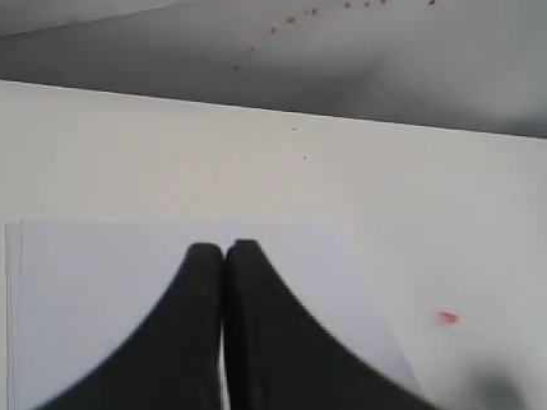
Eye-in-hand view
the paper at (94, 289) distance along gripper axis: 0.300 m.
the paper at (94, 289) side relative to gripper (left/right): Left.
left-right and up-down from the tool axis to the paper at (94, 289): Left by 0.094 m and down by 0.193 m.
